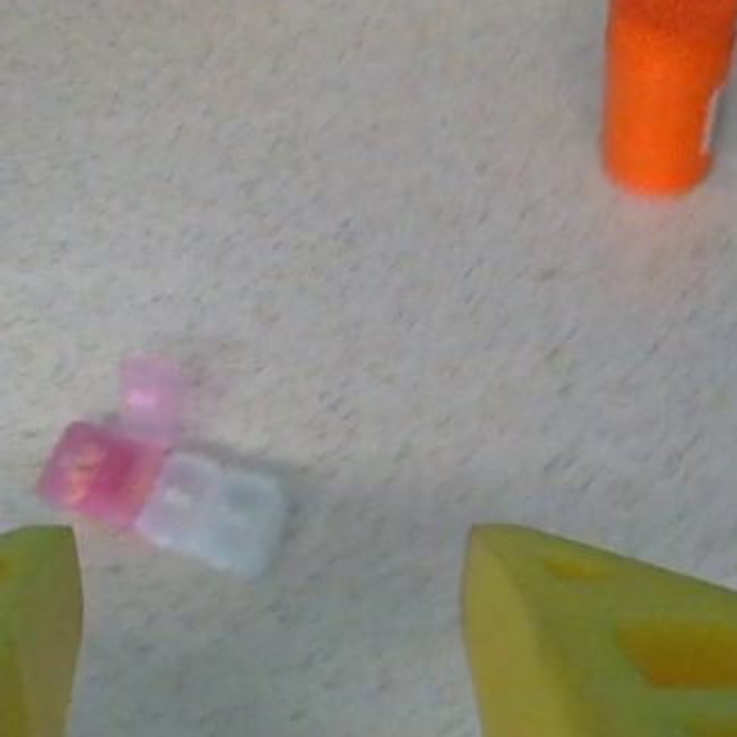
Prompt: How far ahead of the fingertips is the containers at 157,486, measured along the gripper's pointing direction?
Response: Approximately 0.236 m

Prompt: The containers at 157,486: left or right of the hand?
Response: Left

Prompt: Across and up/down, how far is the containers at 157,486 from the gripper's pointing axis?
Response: 0.047 m left; 0.199 m down

